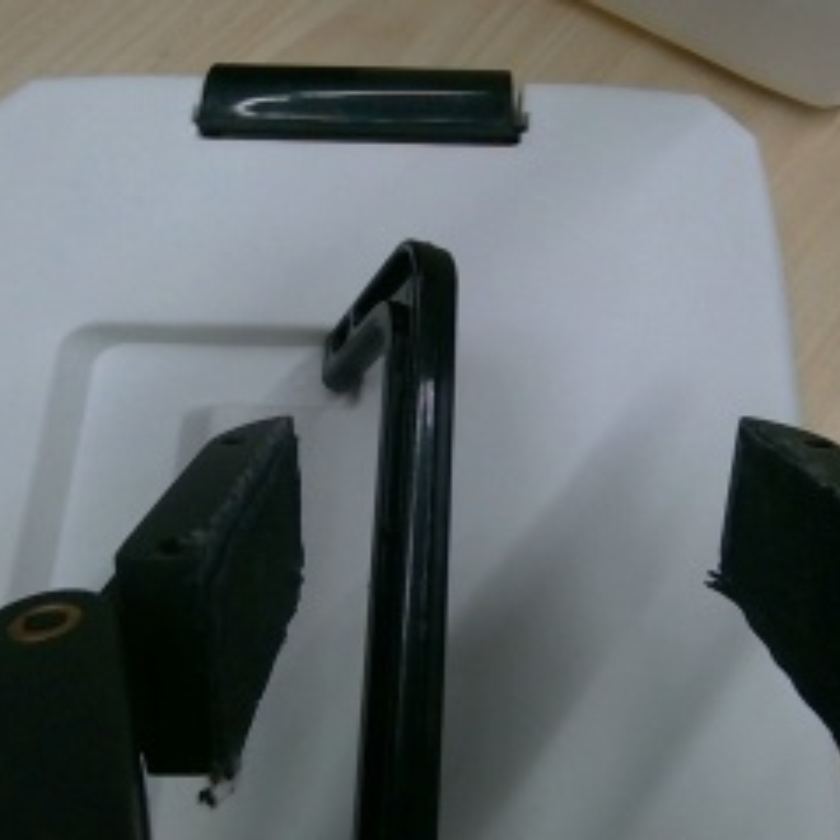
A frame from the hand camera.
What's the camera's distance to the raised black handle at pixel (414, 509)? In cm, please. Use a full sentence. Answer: The camera is separated from the raised black handle at pixel (414, 509) by 9.4 centimeters.
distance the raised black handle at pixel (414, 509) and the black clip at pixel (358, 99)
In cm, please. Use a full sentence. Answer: Measured in 3D, the distance from the raised black handle at pixel (414, 509) to the black clip at pixel (358, 99) is 10.5 centimeters.
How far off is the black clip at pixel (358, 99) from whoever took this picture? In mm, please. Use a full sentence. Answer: In this image, the depth of the black clip at pixel (358, 99) is roughly 161 millimeters.
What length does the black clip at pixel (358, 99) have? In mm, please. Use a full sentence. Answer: The longest measurement of the black clip at pixel (358, 99) is around 68 millimeters.
